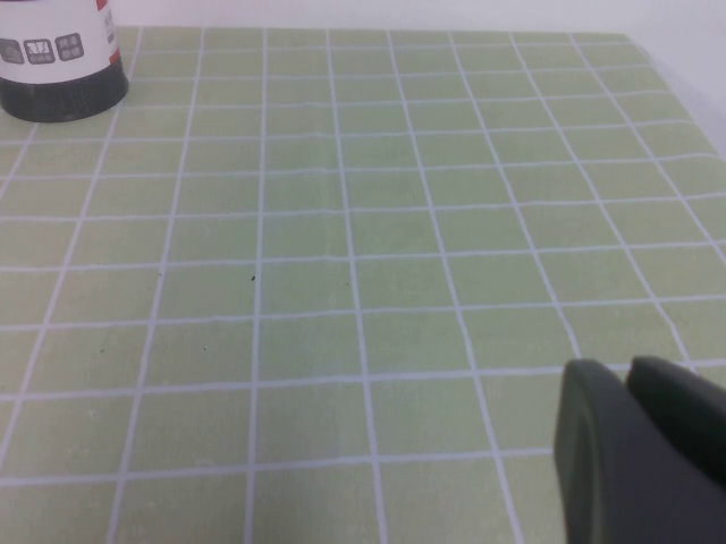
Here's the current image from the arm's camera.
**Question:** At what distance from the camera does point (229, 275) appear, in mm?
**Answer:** 356 mm

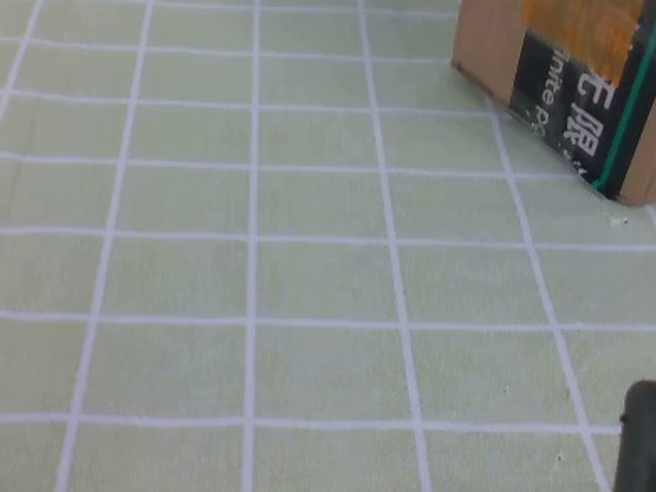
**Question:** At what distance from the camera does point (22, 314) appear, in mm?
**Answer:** 348 mm

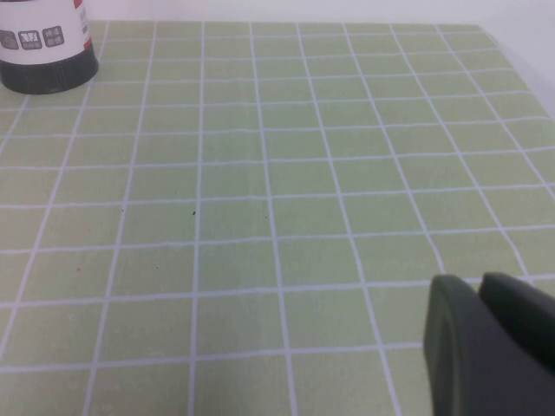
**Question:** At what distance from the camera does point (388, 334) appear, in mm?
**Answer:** 288 mm

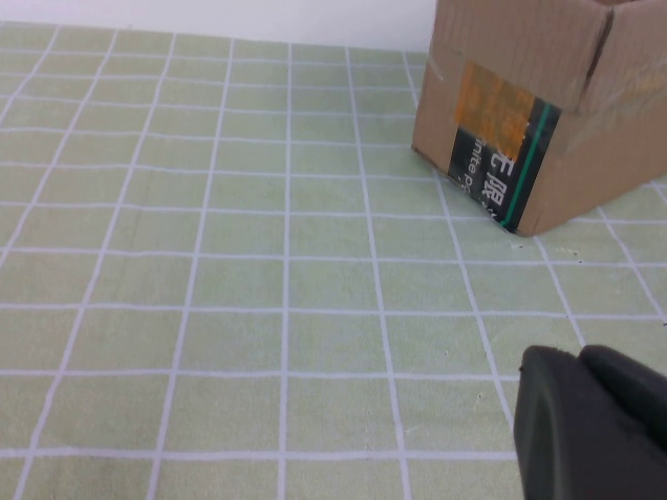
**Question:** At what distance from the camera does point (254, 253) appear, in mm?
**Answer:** 379 mm

